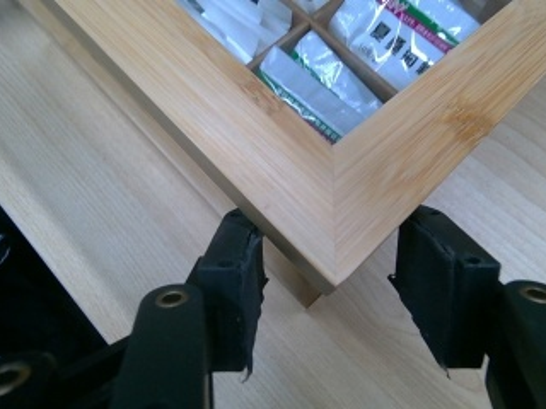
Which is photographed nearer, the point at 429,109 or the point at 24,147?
the point at 429,109

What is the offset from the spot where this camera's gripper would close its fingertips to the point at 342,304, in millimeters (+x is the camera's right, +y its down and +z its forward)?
(19, 45, 77)

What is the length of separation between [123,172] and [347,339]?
0.495 ft

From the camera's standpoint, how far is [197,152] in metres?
0.09

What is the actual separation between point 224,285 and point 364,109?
0.10m

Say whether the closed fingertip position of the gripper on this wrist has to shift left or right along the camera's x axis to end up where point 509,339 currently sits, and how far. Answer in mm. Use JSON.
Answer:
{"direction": "right", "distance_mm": 24}

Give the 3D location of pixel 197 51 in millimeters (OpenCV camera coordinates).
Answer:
(-20, -40, 99)

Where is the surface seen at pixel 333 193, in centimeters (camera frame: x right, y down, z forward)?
(1.4, -0.3, 8.7)

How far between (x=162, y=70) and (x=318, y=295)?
0.13 metres

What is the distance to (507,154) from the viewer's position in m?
0.21

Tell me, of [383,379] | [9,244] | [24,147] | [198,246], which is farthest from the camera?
[9,244]

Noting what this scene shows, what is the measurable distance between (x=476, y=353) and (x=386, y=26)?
13.2 cm

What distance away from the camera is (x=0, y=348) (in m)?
0.27

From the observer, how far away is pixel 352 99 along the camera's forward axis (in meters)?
0.14

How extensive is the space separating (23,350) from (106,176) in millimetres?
157

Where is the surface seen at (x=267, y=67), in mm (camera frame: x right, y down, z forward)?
(-2, -53, 143)

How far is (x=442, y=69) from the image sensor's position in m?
0.10

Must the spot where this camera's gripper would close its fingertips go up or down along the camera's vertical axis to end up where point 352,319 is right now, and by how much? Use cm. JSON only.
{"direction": "down", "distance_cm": 5.2}

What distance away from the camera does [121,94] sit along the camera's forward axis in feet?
0.75

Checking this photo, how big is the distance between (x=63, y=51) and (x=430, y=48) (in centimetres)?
21.7

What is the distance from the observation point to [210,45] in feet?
0.33

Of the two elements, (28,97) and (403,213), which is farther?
(28,97)

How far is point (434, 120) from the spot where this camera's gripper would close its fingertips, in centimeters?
4.2

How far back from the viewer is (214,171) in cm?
9.0

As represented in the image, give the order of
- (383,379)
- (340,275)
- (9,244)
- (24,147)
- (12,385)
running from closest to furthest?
(12,385) → (340,275) → (383,379) → (24,147) → (9,244)

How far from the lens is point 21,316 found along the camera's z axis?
0.922 feet

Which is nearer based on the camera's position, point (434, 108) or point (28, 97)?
point (434, 108)
